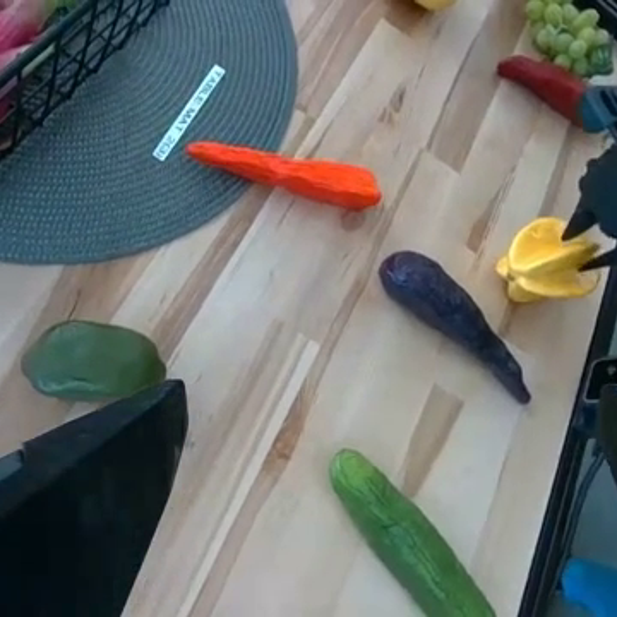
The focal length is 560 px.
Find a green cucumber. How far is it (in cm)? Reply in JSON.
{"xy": [408, 545], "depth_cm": 36.6}
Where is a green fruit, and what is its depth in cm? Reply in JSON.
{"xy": [93, 360], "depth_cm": 31.2}
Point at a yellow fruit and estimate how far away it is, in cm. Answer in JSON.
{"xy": [542, 259], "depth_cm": 44.6}
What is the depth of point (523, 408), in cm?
46.8
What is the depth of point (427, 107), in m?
0.512
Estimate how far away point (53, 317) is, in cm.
34.9
